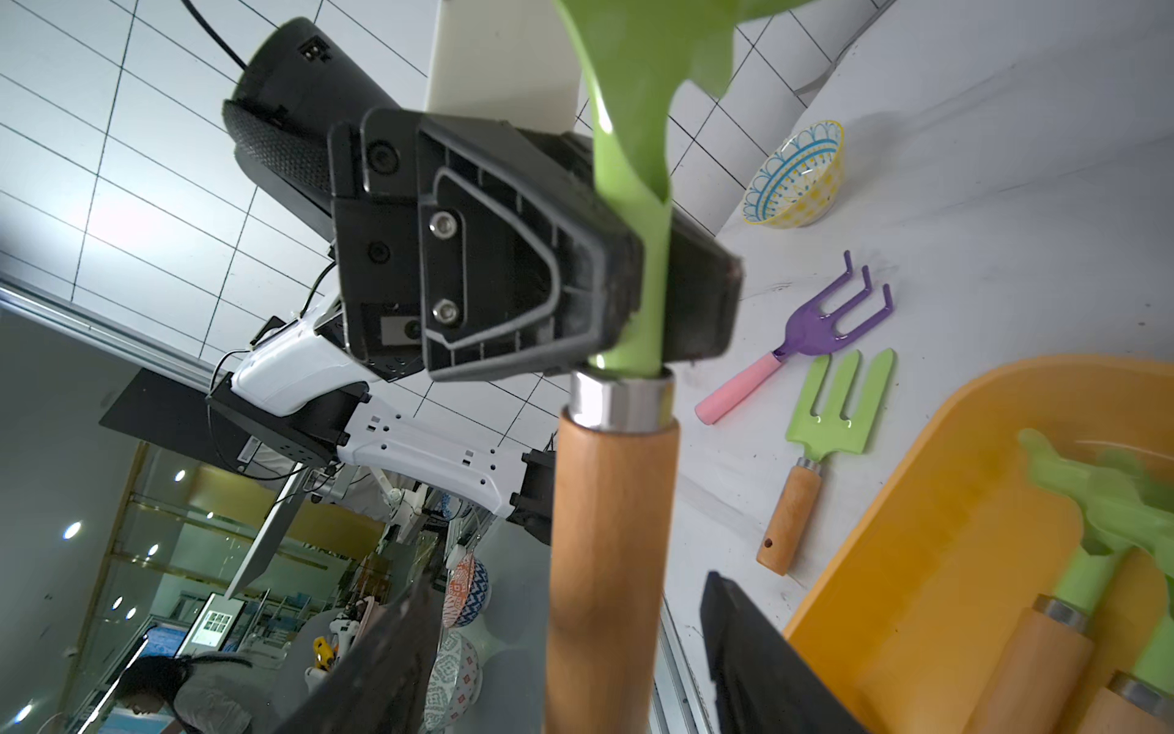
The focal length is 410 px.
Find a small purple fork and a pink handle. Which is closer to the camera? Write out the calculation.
Small purple fork: pixel (813, 337), depth ~ 41.1 cm
Pink handle: pixel (731, 393), depth ~ 45.8 cm
Depths: 41.1 < 45.8
Closer to the camera: small purple fork
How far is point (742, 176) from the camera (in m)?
0.697
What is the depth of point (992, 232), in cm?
31.8
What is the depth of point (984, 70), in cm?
39.2
